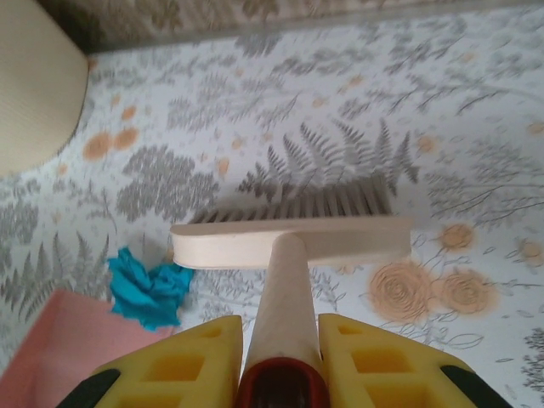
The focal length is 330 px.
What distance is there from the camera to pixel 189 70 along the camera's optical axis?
400 millimetres

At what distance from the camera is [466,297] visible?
22.1 cm

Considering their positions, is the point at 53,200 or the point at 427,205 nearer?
the point at 427,205

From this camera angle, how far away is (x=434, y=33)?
31.4 centimetres

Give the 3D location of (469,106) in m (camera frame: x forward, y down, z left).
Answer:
(0.274, -0.081, -0.163)

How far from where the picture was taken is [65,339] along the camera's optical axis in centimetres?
30.2

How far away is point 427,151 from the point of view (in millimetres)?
270

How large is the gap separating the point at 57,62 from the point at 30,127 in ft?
0.31

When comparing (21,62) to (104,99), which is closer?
(21,62)

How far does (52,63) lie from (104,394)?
18.29 inches

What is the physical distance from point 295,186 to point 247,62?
0.570 feet

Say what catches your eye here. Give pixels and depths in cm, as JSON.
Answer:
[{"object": "brush", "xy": [293, 239], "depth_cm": 19.2}, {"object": "teal paper scrap", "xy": [149, 289], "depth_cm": 28.4}]

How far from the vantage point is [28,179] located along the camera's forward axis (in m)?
0.41

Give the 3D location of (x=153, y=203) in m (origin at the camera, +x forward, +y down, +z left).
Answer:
(0.335, 0.000, 0.122)

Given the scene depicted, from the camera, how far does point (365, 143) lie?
0.953ft

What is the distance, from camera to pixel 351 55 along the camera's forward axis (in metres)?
0.33

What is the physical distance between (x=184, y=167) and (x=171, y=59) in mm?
170

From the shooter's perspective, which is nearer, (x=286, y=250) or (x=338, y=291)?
(x=286, y=250)
